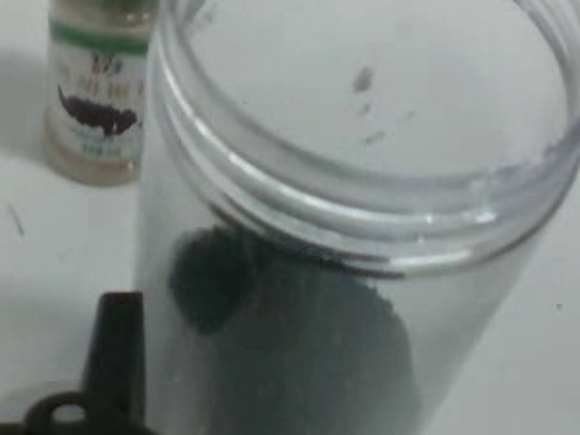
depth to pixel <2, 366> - 30.6 cm
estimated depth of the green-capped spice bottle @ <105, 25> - 28.3 cm
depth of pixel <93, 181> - 33.8 cm
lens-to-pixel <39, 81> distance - 35.6 cm
